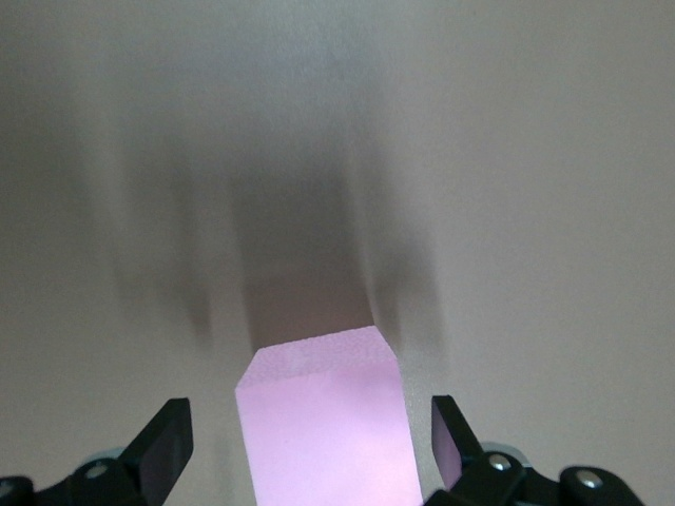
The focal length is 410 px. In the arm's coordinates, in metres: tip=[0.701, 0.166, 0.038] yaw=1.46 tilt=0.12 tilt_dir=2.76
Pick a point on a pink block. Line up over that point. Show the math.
Pink block: at (322, 422)
Spot straight below the gripper: (313, 403)
Gap right in the image ~ 0.003 m
Gap up in the image ~ -0.001 m
Image right, in the arm's axes = (cos(yaw), sin(yaw)) = (cos(1.46), sin(1.46)) = (0.111, 0.994)
Image up, in the arm's axes = (-sin(yaw), cos(yaw)) = (-0.994, 0.111)
Move = gap right * image right + gap up * image up = 0.003 * (0.111, 0.994) + (-0.001) * (-0.994, 0.111) = (0.001, 0.003) m
Goal = tip + move = (0.701, 0.166) + (0.001, 0.003) = (0.702, 0.169) m
Length of the move = sqrt(0.001**2 + 0.003**2) = 0.003 m
Lined up to begin with (within 0.02 m)? 0.003 < 0.02, so yes
